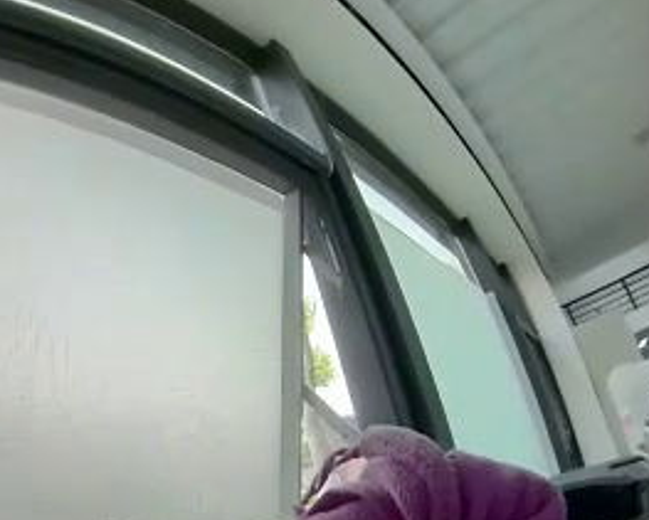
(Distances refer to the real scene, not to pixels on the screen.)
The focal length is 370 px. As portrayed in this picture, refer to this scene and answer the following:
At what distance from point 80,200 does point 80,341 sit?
223mm

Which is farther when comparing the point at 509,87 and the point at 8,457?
the point at 509,87

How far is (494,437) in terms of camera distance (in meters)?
1.200

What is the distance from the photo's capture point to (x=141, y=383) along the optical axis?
49.6cm

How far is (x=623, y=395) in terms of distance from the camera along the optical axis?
139.1 cm

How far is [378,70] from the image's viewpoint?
1.529 meters

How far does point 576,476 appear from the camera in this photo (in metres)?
0.119

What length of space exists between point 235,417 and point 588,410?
2.864 meters

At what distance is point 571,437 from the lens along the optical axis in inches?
90.99

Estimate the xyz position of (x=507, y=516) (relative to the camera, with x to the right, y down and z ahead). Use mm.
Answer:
(59, 73, 91)

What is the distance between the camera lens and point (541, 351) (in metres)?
2.758

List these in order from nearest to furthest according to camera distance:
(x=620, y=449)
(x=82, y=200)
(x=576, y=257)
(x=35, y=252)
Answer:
(x=35, y=252)
(x=82, y=200)
(x=620, y=449)
(x=576, y=257)

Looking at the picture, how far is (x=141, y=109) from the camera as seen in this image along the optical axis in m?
0.605

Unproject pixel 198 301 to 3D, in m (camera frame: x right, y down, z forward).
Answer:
(-0.218, 0.066, 0.629)

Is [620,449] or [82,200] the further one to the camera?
[620,449]

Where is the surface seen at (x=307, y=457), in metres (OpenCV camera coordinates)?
(-0.028, 0.386, 0.664)

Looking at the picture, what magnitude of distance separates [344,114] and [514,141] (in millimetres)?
1446

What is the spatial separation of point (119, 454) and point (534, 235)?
3539mm

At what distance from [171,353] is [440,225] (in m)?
1.999

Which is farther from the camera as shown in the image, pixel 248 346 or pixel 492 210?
pixel 492 210

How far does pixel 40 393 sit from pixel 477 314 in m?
1.768

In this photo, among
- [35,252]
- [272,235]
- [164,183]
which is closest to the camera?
[35,252]

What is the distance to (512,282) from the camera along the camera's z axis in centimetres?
315.4
